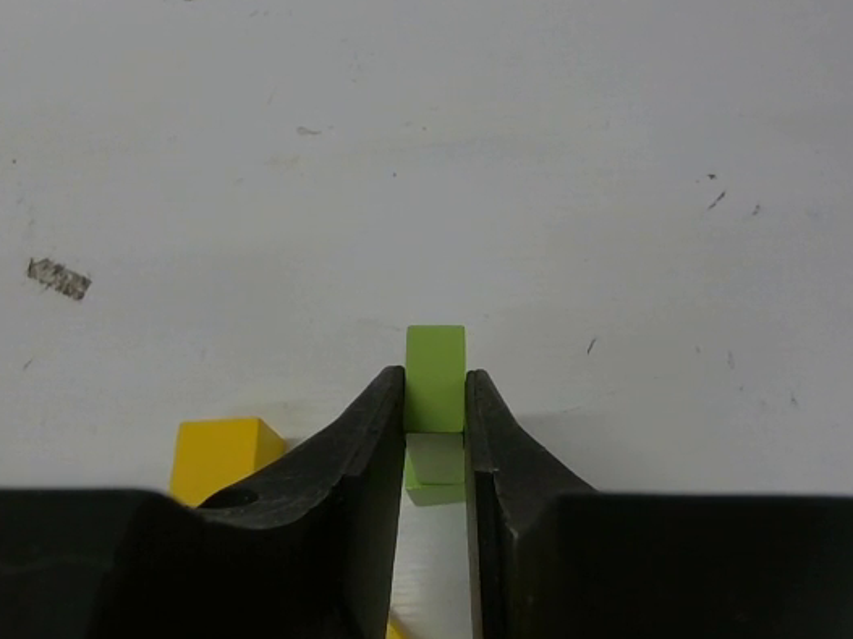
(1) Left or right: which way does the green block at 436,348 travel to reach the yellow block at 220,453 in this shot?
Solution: Left.
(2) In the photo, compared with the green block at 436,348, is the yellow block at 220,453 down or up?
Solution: Down.
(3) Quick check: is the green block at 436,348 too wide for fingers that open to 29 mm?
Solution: No.
